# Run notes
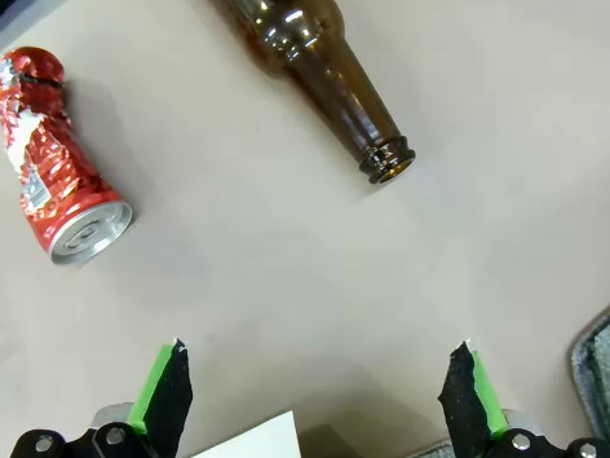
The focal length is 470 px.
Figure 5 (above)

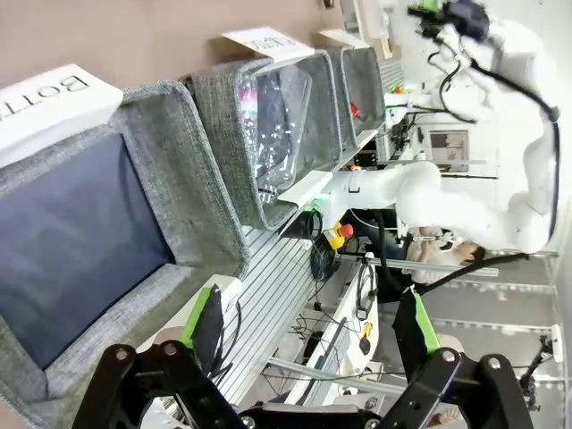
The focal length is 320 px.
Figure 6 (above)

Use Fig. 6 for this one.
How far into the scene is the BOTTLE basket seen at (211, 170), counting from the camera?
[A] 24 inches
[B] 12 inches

[B]

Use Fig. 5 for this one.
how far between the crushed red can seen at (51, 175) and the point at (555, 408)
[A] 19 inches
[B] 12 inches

[B]

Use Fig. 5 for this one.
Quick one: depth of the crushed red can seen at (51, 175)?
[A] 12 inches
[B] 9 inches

[B]

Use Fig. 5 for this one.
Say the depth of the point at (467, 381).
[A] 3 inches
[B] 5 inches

[B]

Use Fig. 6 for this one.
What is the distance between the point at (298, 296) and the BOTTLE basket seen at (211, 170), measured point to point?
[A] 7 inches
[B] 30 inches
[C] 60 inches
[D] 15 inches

[B]

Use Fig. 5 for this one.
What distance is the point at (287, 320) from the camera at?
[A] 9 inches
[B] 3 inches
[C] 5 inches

[A]

